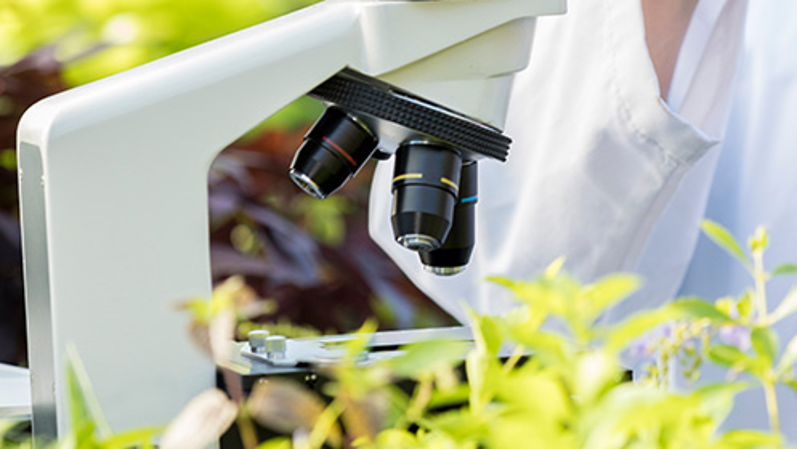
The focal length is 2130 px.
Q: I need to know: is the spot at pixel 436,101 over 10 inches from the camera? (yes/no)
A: Yes
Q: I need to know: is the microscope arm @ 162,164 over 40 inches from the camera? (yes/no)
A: No
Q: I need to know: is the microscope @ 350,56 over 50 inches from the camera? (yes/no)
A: No
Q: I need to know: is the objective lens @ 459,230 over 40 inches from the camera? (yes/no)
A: No
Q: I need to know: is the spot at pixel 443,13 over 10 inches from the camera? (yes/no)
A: Yes
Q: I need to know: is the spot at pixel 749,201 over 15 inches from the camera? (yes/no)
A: Yes
